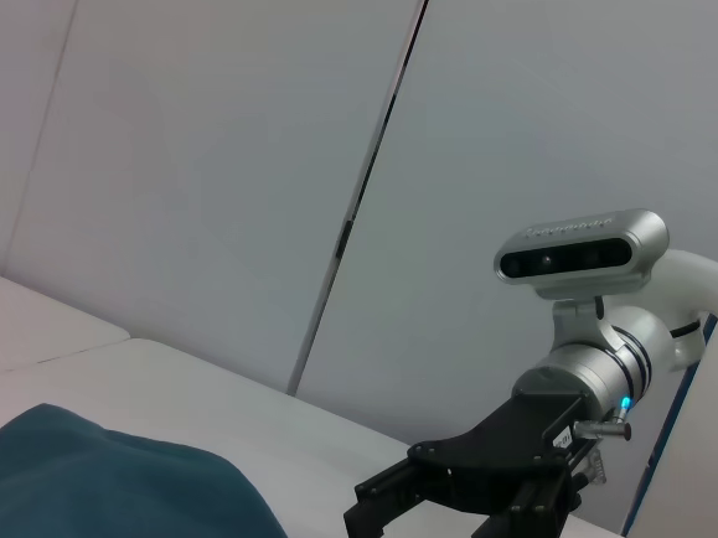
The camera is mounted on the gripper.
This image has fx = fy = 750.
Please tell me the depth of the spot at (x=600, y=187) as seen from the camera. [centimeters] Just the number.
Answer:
74.8
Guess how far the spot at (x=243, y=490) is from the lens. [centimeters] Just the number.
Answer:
43.5
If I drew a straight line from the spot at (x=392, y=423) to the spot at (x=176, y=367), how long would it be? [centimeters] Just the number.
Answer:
23.9
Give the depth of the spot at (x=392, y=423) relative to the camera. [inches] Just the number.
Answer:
32.3
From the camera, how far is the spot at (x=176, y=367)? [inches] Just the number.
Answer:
31.2
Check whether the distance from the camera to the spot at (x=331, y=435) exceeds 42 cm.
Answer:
yep
